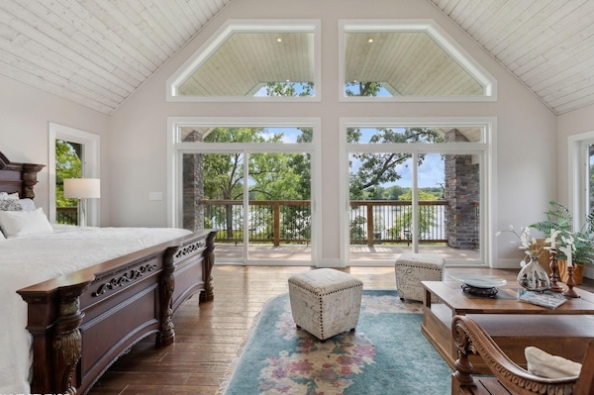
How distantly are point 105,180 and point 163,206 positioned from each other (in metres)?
0.98

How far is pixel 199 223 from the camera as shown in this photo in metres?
4.95

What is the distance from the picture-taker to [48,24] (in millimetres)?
3112

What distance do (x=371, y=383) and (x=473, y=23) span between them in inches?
191

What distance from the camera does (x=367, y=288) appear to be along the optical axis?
3.63m

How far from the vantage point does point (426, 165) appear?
4749 millimetres

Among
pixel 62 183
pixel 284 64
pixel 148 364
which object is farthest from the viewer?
pixel 284 64

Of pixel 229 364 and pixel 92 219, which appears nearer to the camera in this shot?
pixel 229 364

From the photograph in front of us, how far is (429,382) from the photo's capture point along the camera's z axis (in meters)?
1.80

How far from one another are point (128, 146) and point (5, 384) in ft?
13.7

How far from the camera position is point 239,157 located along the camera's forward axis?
4.92m

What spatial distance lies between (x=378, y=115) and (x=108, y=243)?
13.0 ft

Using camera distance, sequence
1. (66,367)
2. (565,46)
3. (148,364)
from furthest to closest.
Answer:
(565,46) → (148,364) → (66,367)

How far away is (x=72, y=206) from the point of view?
4.32 meters

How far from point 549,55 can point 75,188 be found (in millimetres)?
6221

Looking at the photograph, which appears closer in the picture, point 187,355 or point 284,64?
point 187,355

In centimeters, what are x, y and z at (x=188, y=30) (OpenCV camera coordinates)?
(-163, -252, 451)

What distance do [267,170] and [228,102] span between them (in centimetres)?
124

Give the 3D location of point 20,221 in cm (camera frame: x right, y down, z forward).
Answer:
(-241, 21, 266)

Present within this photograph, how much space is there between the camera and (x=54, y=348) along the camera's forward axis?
4.18 ft

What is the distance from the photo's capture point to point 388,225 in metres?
4.90

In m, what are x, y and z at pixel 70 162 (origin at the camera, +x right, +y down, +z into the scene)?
(-3.24, -0.50, 4.36)
